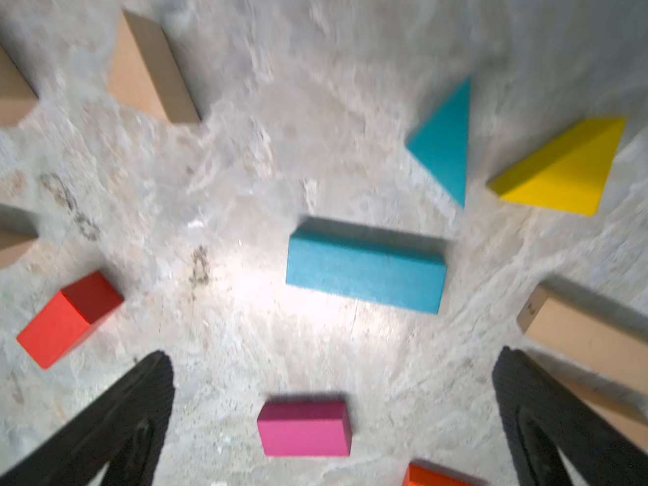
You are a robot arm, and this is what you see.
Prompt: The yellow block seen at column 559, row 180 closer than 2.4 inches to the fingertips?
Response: no

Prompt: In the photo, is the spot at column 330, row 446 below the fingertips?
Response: yes

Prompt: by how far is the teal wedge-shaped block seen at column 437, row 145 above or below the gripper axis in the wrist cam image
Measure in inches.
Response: 1.6 inches up

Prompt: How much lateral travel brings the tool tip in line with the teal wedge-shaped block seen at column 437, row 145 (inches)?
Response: 2.0 inches right

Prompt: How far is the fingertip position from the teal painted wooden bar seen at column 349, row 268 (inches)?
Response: ~3.8 inches

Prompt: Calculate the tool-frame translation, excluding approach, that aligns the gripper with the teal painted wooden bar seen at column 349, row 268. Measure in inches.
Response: 0.4 inches right, 1.0 inches down

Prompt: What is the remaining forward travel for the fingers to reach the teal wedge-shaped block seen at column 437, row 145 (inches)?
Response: ~3.6 inches

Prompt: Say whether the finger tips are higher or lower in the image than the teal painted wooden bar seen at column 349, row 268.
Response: lower

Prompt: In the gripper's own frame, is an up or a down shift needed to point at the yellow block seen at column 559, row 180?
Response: up

